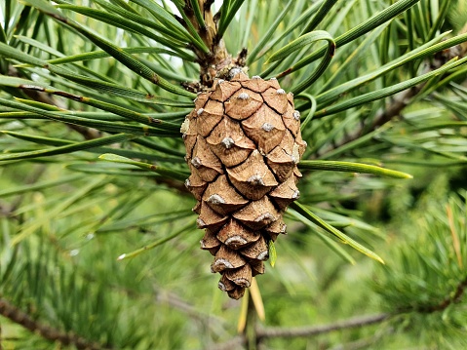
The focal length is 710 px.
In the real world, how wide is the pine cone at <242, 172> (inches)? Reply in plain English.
About 0.9 in, judging by the image.
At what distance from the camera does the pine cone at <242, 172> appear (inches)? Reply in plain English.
Estimated at 5.9 in.
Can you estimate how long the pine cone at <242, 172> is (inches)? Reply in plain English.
Around 1.9 in, longest side.
